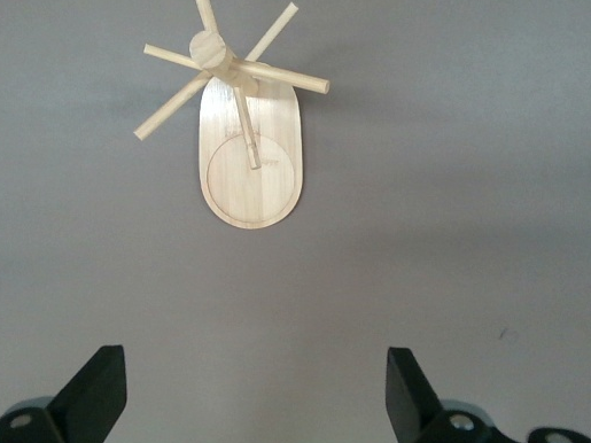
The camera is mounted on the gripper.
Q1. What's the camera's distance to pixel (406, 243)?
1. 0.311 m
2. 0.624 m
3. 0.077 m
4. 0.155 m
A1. 2.

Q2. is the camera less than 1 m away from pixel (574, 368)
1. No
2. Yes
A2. 2.

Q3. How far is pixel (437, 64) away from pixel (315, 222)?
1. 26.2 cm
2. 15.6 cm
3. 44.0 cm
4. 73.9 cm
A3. 1.

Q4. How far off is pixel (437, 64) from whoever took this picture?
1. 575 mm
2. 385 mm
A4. 1.

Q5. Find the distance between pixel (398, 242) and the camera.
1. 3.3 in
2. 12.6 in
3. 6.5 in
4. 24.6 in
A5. 4.

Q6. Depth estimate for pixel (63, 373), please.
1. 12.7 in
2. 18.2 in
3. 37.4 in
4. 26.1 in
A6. 4.

